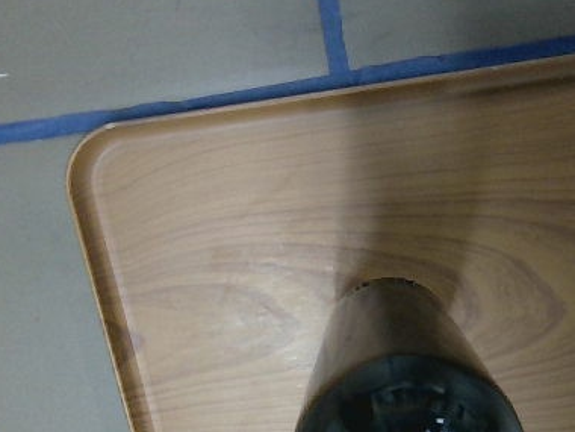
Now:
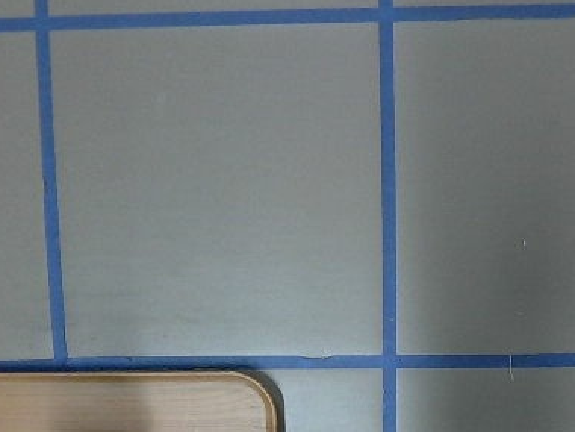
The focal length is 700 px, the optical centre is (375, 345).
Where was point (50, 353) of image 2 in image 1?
[324, 67]
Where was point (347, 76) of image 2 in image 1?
out of view
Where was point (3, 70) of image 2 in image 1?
out of view
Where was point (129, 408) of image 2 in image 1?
[453, 133]
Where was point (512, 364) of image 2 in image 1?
out of view
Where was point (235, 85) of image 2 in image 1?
out of view
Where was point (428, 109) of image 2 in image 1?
out of view
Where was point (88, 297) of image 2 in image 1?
out of view
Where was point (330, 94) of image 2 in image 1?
out of view
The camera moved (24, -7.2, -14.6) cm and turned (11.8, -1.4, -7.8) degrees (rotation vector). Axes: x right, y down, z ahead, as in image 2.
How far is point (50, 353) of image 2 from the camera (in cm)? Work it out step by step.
In image 1: (324, 67)
Lens distortion: small
Without the rotation = (324, 67) rotated by (-11.8, 1.4, 7.8) degrees = (370, 220)
Shift in x = 370 - 50 = 320 px
Pixels from centre = 370 - 375 = -5 px
Depth = (focal length · move right - pixels from centre · move ahead) / shift = (700 · 24 - (-5) · (-14.6)) / 320 = (16800 - 73) / 320 = 16727 / 320 = 52.3 cm
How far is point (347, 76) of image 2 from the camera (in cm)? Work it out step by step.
In image 1: out of view, so can't triangulate
Depth ≈ 48.8 cm
